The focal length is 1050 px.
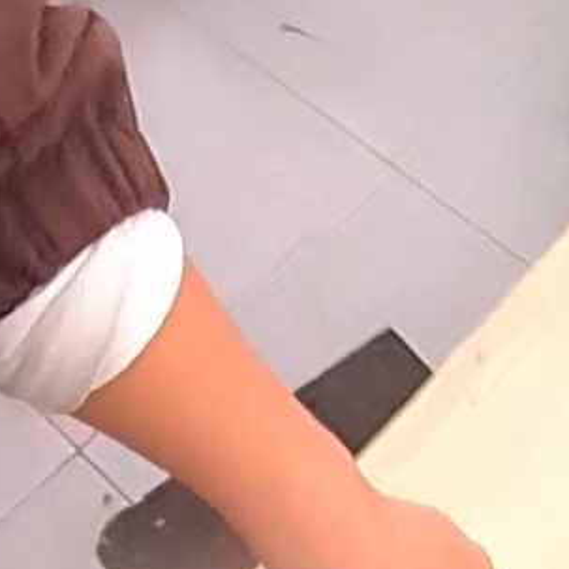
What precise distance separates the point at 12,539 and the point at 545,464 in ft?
2.72

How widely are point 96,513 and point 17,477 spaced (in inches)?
3.88

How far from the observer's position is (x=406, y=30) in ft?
5.26

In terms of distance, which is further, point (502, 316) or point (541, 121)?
point (541, 121)

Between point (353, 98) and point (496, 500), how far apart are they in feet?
3.96

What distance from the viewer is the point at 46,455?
3.928 ft

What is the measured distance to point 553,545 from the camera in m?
0.48

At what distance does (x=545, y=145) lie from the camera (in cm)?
160.0

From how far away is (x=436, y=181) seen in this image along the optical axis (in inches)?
64.92

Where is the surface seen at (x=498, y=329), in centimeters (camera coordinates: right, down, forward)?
(10.4, 2.1, 51.8)

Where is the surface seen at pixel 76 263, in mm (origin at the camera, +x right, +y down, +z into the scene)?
(-50, -5, 251)

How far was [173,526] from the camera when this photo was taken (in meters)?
1.19

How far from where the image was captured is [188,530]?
119.9 cm

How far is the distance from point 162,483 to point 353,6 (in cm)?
81.2

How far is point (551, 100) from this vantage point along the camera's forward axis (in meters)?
1.58

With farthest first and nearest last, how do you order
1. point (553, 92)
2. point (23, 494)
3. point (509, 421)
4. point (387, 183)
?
point (553, 92) > point (387, 183) > point (23, 494) > point (509, 421)

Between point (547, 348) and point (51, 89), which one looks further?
point (547, 348)

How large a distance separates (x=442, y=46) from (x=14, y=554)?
3.139 ft

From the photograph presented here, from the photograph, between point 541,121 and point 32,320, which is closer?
point 32,320

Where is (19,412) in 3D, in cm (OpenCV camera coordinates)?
(-30.2, 14.5, 119.2)

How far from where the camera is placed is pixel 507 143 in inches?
63.60

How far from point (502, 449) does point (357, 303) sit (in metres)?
0.86

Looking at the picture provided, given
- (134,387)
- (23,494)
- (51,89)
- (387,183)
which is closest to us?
(51,89)
